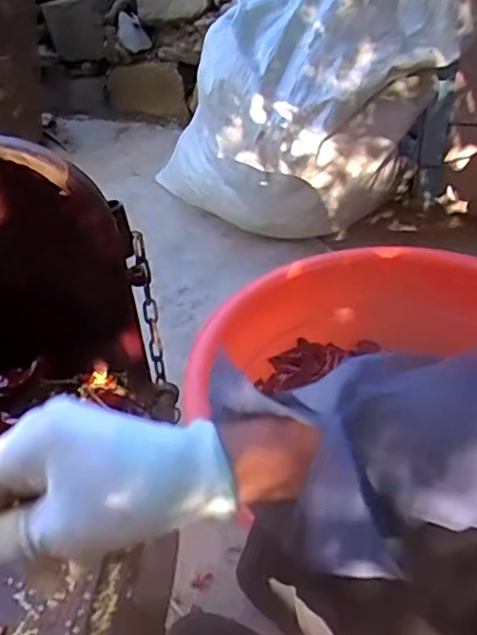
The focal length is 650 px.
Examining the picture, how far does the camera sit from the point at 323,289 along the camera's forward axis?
40.28 inches

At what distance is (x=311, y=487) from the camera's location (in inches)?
12.44

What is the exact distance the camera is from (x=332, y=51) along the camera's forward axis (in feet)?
3.723

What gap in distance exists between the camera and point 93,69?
197.6cm

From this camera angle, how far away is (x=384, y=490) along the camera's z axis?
0.332m

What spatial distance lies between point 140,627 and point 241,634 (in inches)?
4.91

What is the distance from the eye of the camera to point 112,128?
188.4 centimetres

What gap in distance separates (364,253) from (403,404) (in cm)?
69.6

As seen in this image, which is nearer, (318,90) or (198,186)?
(318,90)

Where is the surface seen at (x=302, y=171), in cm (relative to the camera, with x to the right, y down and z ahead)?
(12.0, -27.4, 120.2)

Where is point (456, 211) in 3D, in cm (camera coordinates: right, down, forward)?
(49.7, -24.2, 147.6)

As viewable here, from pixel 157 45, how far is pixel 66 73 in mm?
337

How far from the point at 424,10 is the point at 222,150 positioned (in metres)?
0.459

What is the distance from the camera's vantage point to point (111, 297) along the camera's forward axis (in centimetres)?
48.5

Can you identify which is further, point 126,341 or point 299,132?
point 299,132

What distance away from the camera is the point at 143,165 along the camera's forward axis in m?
1.775

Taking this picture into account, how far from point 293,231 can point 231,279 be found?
169 mm

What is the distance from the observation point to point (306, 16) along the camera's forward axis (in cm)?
116.8

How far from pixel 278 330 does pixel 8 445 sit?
0.765 metres

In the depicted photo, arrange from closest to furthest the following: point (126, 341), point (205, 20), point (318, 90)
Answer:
1. point (126, 341)
2. point (318, 90)
3. point (205, 20)

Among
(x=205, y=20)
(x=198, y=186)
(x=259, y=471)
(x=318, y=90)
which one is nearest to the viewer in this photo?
(x=259, y=471)

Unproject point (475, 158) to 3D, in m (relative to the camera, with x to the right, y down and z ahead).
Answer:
(0.515, -0.345, 1.397)

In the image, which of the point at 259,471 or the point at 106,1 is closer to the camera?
the point at 259,471
